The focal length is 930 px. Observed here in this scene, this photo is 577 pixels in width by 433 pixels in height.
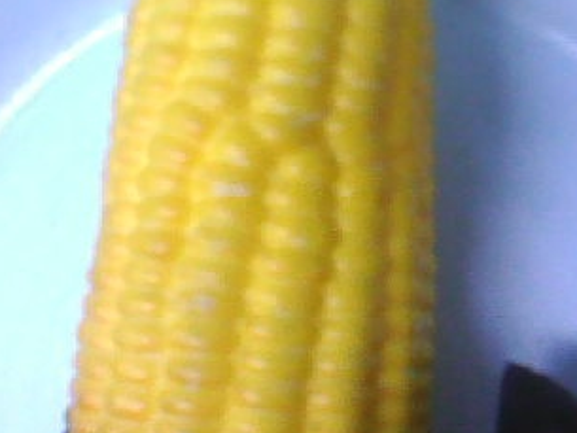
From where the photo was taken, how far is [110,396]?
0.11 metres

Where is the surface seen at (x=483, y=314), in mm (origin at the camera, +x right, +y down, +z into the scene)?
(29, 15, 141)

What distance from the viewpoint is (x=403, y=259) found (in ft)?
0.36

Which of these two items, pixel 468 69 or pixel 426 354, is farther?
pixel 468 69

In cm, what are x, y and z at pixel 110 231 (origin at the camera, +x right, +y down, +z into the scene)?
(-2.2, 0.2, 11.6)

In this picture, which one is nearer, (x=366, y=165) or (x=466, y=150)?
(x=366, y=165)

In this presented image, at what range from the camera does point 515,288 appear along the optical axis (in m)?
0.14

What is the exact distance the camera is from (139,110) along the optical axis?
116 millimetres

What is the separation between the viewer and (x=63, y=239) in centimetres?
16.6

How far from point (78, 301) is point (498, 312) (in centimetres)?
7.1

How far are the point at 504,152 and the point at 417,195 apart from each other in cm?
3.5

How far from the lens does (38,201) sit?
0.554ft

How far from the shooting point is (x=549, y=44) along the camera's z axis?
0.450ft

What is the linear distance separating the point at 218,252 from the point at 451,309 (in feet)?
0.16

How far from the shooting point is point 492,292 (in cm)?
14.1

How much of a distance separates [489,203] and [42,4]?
8.5 centimetres

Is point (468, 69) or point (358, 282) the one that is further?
point (468, 69)

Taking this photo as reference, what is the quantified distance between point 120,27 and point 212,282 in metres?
0.07

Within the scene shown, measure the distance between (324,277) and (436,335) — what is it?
43 millimetres

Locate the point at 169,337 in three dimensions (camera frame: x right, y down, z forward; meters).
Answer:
(-0.014, 0.014, 0.107)

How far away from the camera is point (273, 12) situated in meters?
0.11
